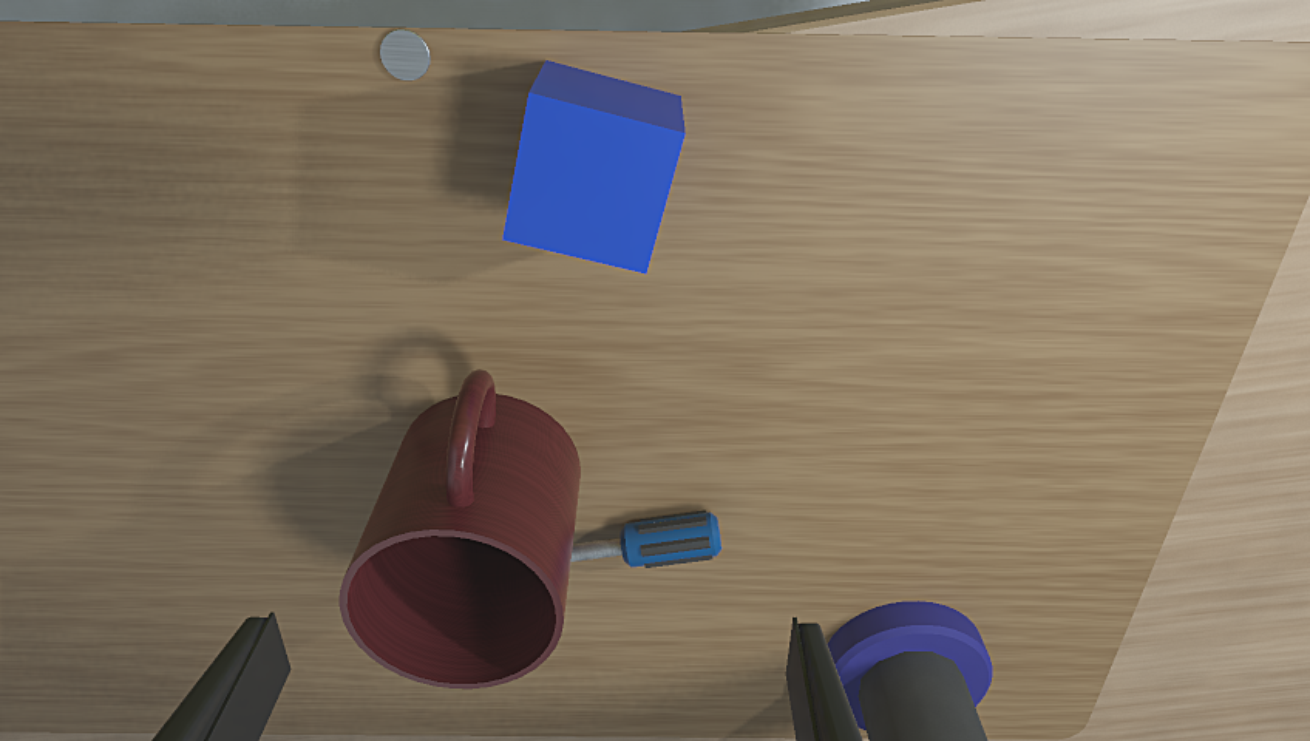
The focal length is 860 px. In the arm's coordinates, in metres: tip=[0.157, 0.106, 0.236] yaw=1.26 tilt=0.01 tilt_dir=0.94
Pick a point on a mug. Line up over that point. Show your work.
Mug: at (461, 584)
Spot straight below the gripper: (598, 225)
Gap right in the image ≈ -0.068 m
Gap up in the image ≈ -0.186 m
Image right, in the arm's axes = (cos(yaw), sin(yaw)) = (cos(1.26), sin(1.26)) = (0.306, 0.952)
Image up, in the arm's axes = (-sin(yaw), cos(yaw)) = (-0.952, 0.306)
Move = gap right * image right + gap up * image up = -0.068 * (0.306, 0.952) + (-0.186) * (-0.952, 0.306) = (0.156, -0.122) m
New position = tip + move = (0.157, 0.106) + (0.156, -0.122) = (0.313, -0.016) m
Length of the move = sqrt(0.156^2 + (-0.122)^2) = 0.198 m
Lined up already (within 0.02 m)? 0.198 >= 0.02, so no
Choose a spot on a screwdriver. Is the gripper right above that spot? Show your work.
Screwdriver: at (658, 541)
Spot straight below the gripper: (598, 225)
Gap right in the image ≈ 0.024 m
Gap up in the image ≈ -0.174 m
Image right, in the arm's axes = (cos(yaw), sin(yaw)) = (cos(1.26), sin(1.26)) = (0.306, 0.952)
Image up, in the arm's axes = (-sin(yaw), cos(yaw)) = (-0.952, 0.306)
Move = gap right * image right + gap up * image up = 0.024 * (0.306, 0.952) + (-0.174) * (-0.952, 0.306) = (0.173, -0.030) m
New position = tip + move = (0.157, 0.106) + (0.173, -0.030) = (0.330, 0.076) m
Length of the move = sqrt(0.173^2 + (-0.030)^2) = 0.176 m
Lined up (within 0.02 m)? 0.176 >= 0.02, so no
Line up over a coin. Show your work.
Coin: at (405, 54)
Spot straight below the gripper: (598, 225)
Gap right in the image ≈ -0.073 m
Gap up in the image ≈ 0.046 m
Image right, in the arm's axes = (cos(yaw), sin(yaw)) = (cos(1.26), sin(1.26)) = (0.306, 0.952)
Image up, in the arm's axes = (-sin(yaw), cos(yaw)) = (-0.952, 0.306)
Move = gap right * image right + gap up * image up = -0.073 * (0.306, 0.952) + 0.046 * (-0.952, 0.306) = (-0.066, -0.055) m
New position = tip + move = (0.157, 0.106) + (-0.066, -0.055) = (0.091, 0.051) m
Length of the move = sqrt((-0.066)^2 + (-0.055)^2) = 0.086 m
Lined up already (within 0.02 m)? 0.086 >= 0.02, so no
